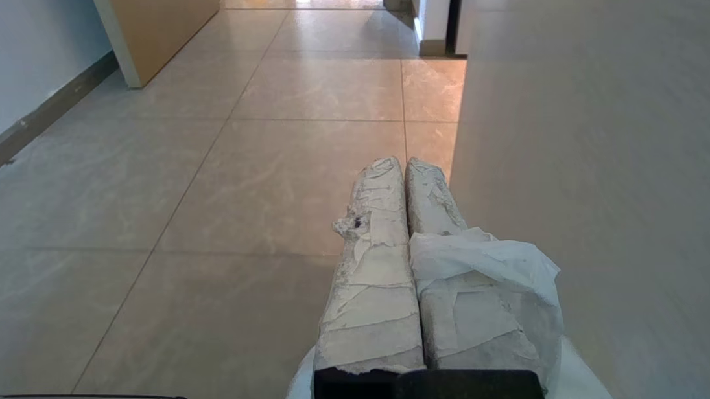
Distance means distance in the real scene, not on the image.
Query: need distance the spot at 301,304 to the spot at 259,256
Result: 17.8 cm
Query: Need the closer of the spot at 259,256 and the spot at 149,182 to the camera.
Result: the spot at 259,256
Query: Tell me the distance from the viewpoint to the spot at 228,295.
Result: 92.3 cm
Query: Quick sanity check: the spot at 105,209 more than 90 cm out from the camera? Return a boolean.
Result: true
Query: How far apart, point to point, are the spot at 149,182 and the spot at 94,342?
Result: 51.6 cm
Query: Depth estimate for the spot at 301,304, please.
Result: 90.3 cm
